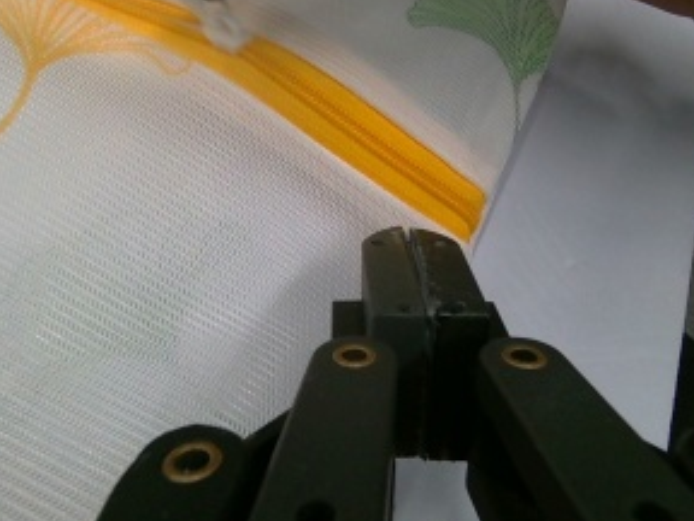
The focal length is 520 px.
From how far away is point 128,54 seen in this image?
5.26 inches

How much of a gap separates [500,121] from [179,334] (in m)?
0.107

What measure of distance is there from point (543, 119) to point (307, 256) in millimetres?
93

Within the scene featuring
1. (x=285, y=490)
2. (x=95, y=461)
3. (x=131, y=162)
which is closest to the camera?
(x=285, y=490)

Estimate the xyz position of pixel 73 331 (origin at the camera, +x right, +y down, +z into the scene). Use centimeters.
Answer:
(-5.3, 1.4, 10.1)

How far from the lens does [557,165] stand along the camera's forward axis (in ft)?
0.513

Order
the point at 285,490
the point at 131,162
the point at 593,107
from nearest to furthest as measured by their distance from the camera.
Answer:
the point at 285,490
the point at 131,162
the point at 593,107

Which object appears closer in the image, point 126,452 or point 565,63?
point 126,452

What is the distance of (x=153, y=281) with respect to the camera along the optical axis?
10.9cm

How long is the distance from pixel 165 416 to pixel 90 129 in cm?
6.9

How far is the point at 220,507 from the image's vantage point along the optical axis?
0.047 metres

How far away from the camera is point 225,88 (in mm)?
136

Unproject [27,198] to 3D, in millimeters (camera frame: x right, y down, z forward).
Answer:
(-67, -13, 111)

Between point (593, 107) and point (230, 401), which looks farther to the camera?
point (593, 107)

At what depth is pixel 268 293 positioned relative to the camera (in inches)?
4.48

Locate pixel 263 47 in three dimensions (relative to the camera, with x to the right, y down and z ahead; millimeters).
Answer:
(-23, -58, 144)

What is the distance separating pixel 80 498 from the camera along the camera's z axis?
8.9 centimetres

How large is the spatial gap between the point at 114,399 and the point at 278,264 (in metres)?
0.043

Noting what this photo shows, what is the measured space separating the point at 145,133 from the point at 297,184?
0.037m

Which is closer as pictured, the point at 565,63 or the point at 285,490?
the point at 285,490

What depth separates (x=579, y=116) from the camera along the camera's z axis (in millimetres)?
167

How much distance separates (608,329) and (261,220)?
0.095 meters

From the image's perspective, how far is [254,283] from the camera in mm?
114
